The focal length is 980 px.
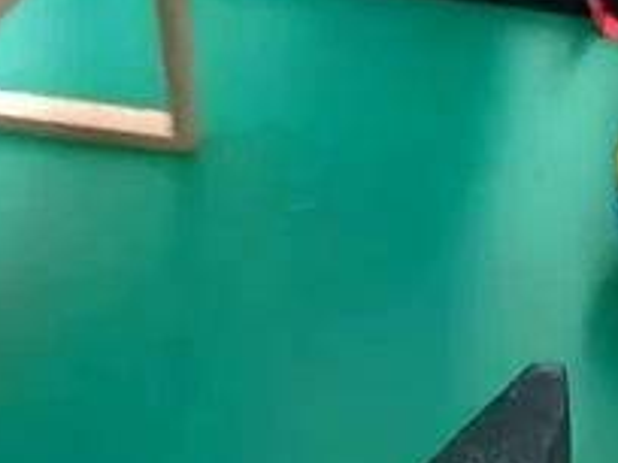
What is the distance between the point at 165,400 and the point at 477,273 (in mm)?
142

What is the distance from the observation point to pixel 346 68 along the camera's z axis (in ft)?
1.85

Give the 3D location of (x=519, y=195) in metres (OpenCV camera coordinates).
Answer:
(0.104, -0.018, 0.477)

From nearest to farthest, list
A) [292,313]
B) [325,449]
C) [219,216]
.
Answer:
[325,449] < [292,313] < [219,216]

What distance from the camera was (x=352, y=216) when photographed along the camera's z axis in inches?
18.33

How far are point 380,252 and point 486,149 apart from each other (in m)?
0.10

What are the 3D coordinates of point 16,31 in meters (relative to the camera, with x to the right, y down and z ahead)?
(-0.154, -0.109, 0.586)

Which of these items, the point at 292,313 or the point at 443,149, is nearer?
the point at 292,313

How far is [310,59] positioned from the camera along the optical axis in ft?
1.87

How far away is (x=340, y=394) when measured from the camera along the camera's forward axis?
15.20 inches

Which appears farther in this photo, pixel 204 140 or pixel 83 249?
pixel 204 140

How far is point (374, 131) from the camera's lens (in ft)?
1.70

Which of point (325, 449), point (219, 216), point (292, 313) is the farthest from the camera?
point (219, 216)

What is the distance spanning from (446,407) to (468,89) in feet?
0.75

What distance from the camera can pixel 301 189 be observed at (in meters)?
0.48

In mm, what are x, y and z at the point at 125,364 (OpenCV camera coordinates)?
(-67, 51, 401)

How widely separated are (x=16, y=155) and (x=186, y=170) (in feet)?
0.26

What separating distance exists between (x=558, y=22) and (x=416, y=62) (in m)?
0.11

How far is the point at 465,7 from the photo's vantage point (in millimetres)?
622

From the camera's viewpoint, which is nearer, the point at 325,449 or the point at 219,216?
the point at 325,449

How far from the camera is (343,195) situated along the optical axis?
47.7 centimetres

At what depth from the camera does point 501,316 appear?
0.41 m

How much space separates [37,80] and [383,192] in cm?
19.4
